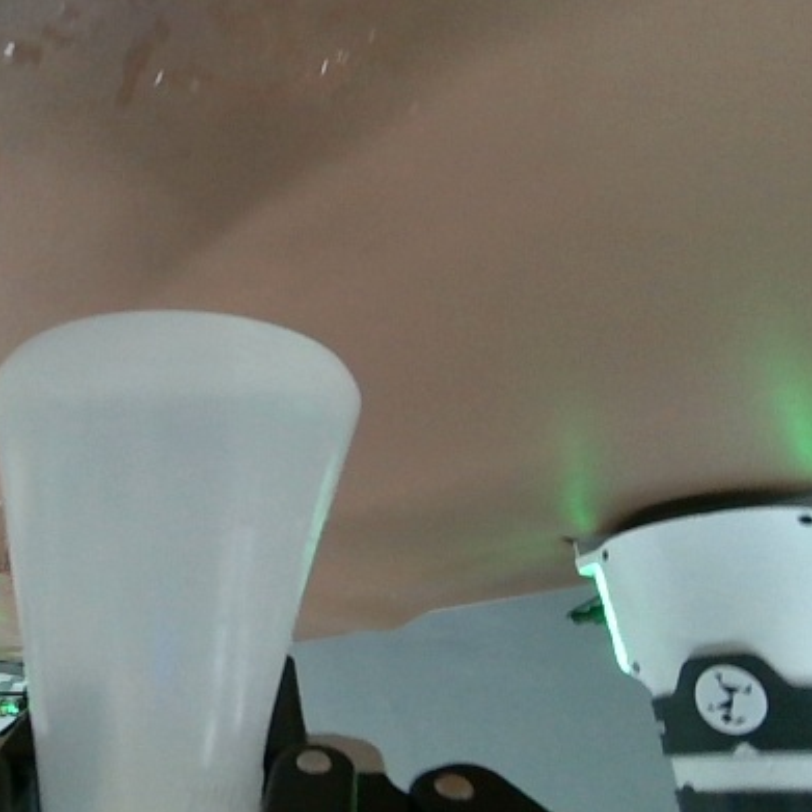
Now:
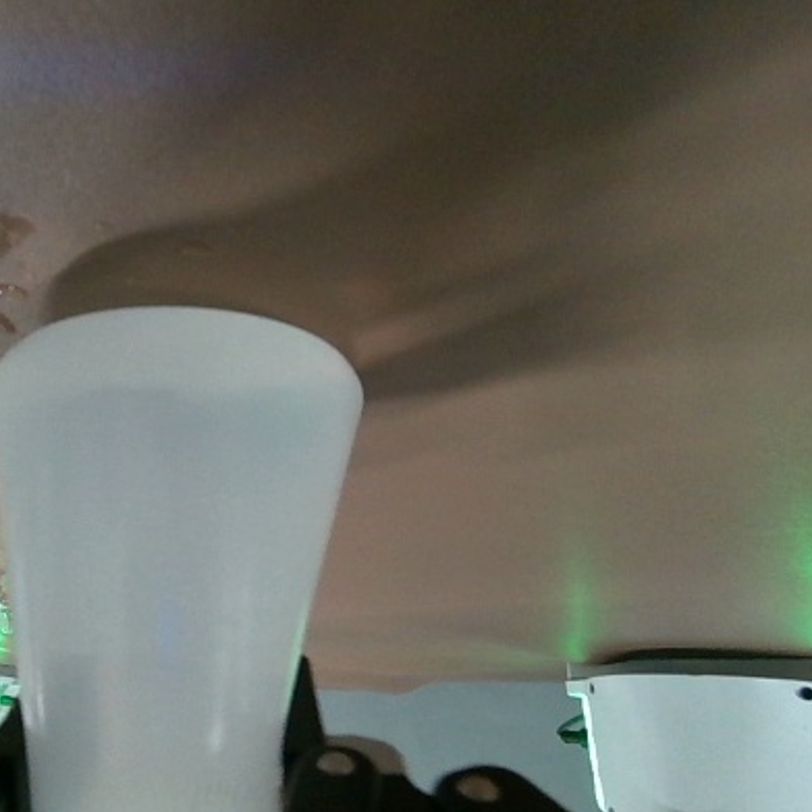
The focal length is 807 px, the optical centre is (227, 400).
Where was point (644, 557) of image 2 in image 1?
[708, 317]
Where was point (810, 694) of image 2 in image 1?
[808, 520]
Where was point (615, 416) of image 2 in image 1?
[757, 58]
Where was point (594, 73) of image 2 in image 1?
out of view
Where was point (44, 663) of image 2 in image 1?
moved
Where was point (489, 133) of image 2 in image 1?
out of view
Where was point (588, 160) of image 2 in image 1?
out of view
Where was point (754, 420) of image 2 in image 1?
out of view
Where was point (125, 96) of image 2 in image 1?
out of view
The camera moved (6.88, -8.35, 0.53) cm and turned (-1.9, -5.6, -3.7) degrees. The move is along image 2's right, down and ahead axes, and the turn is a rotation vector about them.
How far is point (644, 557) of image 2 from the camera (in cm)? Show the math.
Same point in image 1: (708, 317)
Lens distortion: small
With the camera's turn undone = (708, 317) rotated by (1.9, 5.6, 3.7) degrees = (830, 319)
Disparity in y = 319 − 557 = -238 px
Pixels from centre = 319 − 400 = -81 px
Depth = (focal length × move down − pixels from centre × move ahead) ÷ disparity = (807 × (-8.35) − (-81) × 0.53) ÷ (-238) = (-6738.45 − (-42.93)) ÷ (-238) = -6695.52 ÷ (-238) = 28.1 cm
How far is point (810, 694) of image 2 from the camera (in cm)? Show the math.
Same point in image 1: (808, 520)
Lens distortion: too large to triangulate
Estimated depth ≈ 45.4 cm
